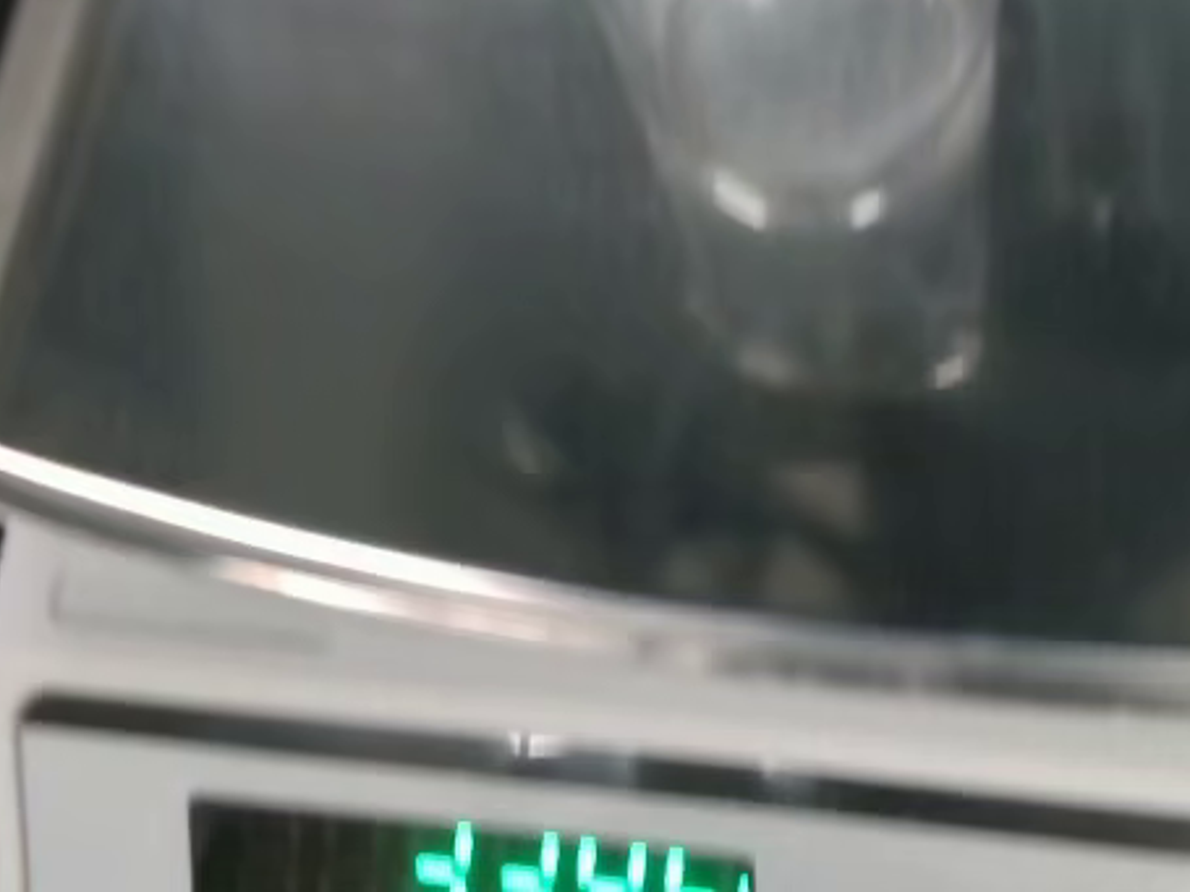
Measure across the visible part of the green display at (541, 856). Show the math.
Real span ≈ 4.3 cm
Opposite edges: (411, 856), (725, 856)
Apparent span = 725 − 411 = 314 px
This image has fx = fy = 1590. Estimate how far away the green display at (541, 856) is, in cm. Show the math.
Distance = focal length × real span ÷ apparent span = 1590 × 4.3 ÷ 314 = 21.8 cm
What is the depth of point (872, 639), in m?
0.19
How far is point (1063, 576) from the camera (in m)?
0.19
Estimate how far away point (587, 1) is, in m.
0.23
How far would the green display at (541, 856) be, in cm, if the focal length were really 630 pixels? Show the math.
Distance = focal length × real span ÷ apparent span = 630 × 4.3 ÷ 314 = 8.6 cm
